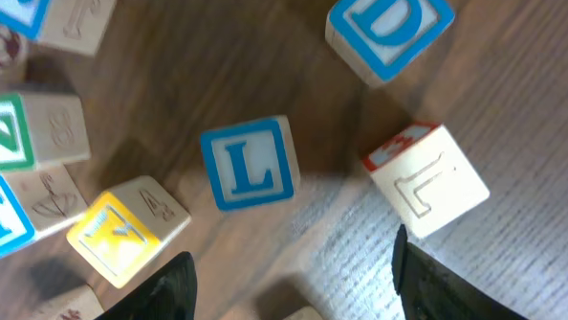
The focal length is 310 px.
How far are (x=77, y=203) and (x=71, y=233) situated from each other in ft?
0.104

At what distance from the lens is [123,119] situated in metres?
0.148

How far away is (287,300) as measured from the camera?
153 millimetres

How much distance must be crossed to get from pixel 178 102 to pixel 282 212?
0.229ft

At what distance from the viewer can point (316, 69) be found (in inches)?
5.27

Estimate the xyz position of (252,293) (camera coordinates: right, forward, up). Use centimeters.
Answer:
(-1.5, 15.4, -6.7)

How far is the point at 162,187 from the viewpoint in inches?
5.92

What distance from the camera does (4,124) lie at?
12.2 cm

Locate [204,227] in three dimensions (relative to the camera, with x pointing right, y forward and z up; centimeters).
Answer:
(-3.9, 15.2, -3.3)

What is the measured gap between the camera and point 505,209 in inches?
5.26

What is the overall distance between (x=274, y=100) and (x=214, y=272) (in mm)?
90

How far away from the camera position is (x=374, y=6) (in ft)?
0.325

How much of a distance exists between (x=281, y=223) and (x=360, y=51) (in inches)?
3.30

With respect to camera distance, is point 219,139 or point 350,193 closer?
point 219,139

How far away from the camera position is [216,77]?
0.459 feet

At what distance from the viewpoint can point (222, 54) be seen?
0.138 m

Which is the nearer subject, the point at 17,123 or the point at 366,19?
the point at 366,19

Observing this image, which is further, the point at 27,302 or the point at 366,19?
the point at 27,302

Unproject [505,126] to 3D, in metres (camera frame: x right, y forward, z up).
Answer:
(0.094, 0.129, 0.014)

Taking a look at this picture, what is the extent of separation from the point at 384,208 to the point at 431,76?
6.0 cm

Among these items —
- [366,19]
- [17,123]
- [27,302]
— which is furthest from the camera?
[27,302]

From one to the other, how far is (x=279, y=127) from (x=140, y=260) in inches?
3.07

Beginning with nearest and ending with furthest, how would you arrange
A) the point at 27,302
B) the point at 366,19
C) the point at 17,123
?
the point at 366,19 < the point at 17,123 < the point at 27,302
